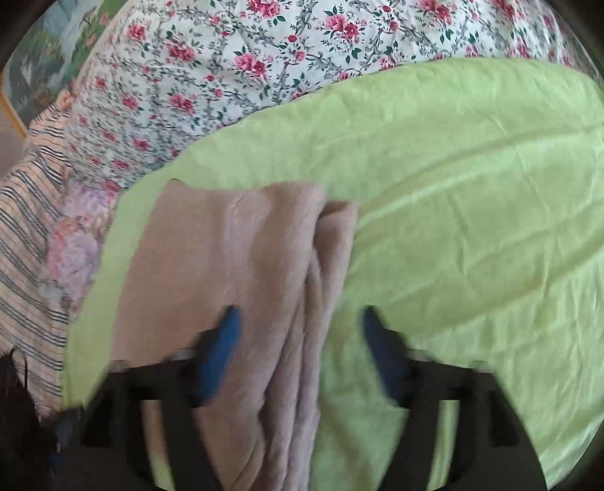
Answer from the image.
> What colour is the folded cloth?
Pinkish brown
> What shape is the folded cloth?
Roughly rectangular
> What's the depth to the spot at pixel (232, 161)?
30.1 centimeters
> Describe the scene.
A folded cloth lies on a light green sheet, with floral-patterned fabric behind it and striped fabric at the left. Two dark, blurry gripper fingers reach in from the bottom of the view. Part of a picture shows in the top left corner.
